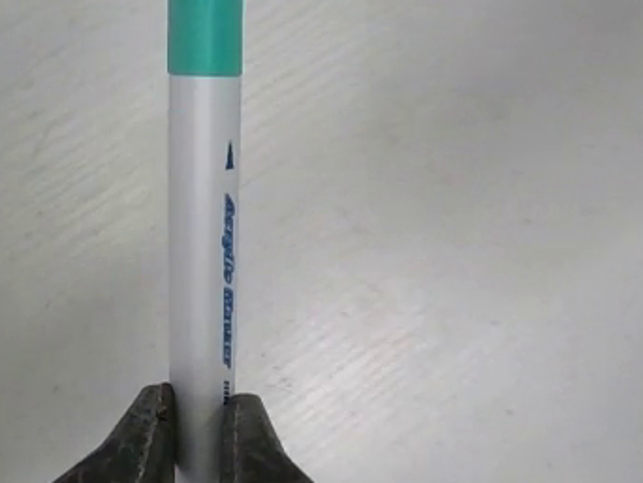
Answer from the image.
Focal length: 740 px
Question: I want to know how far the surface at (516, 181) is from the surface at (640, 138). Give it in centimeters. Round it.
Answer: 5 cm.

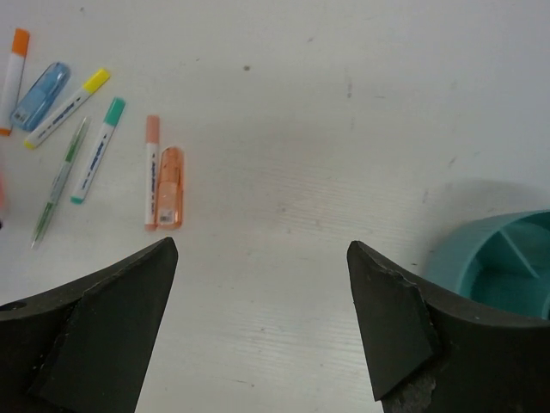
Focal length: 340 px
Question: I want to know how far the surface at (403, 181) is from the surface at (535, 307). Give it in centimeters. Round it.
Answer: 16 cm.

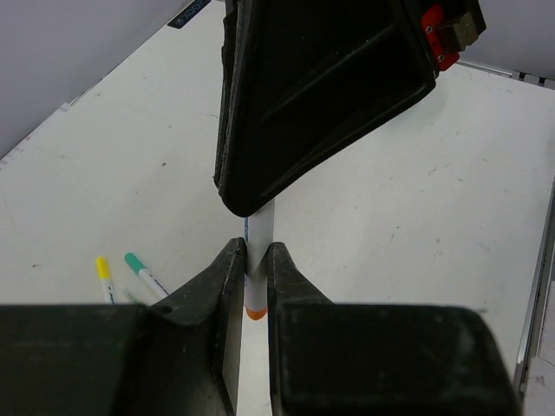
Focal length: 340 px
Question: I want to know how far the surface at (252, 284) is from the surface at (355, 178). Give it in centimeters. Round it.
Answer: 34 cm.

